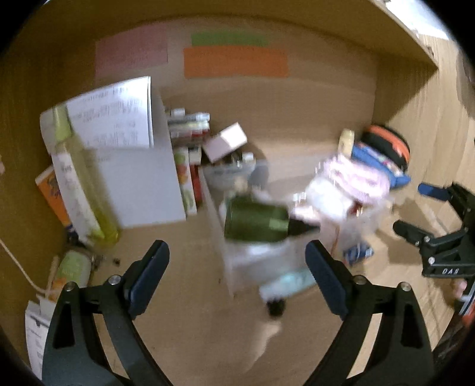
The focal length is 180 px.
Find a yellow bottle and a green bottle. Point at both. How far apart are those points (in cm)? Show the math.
Yellow bottle: pixel (103, 231), depth ≈ 21.2 cm
Green bottle: pixel (251, 221), depth ≈ 14.8 cm
Difference across the image ≈ 21.3 cm
Depth difference = 21.2 - 14.8 = 6.4 cm
Distance = √(difference across the image² + depth difference²) = √(21.3² + 6.4²) = 22.2 cm
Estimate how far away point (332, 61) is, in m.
0.310
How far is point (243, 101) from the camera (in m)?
0.332
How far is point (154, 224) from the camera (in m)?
0.276
